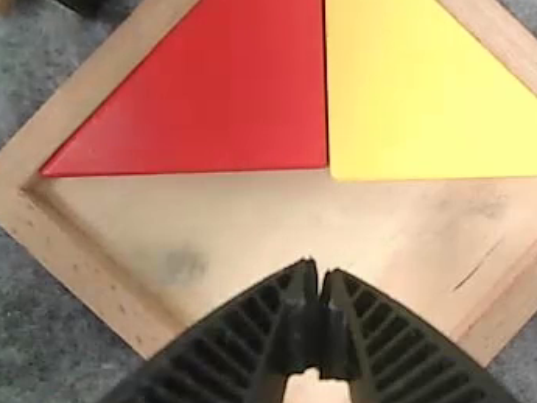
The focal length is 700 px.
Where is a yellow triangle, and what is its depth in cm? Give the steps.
Pixel: (427, 105)
Endpoints: (333, 174), (469, 33)
Size in the image = sqrt((469 - 333)^2 + (174 - 33)^2) = 196 px
Real size ≈ 4.8 cm
Distance = focal length * real size / size in the image = 700 * 4.8 / 196 = 17.1 cm
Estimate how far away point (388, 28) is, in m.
0.172
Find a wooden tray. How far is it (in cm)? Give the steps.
Pixel: (150, 251)
Endpoints: (138, 8), (496, 350)
Size in the image = sqrt((496 - 138)^2 + (350 - 8)^2) = 495 px
Real size ≈ 12.1 cm
Distance = focal length * real size / size in the image = 700 * 12.1 / 495 = 17.1 cm
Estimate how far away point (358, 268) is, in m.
0.179
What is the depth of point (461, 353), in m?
0.103
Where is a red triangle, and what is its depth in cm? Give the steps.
Pixel: (226, 97)
Endpoints: (174, 26), (321, 166)
Size in the image = sqrt((321 - 174)^2 + (166 - 26)^2) = 203 px
Real size ≈ 4.9 cm
Distance = focal length * real size / size in the image = 700 * 4.9 / 203 = 16.9 cm
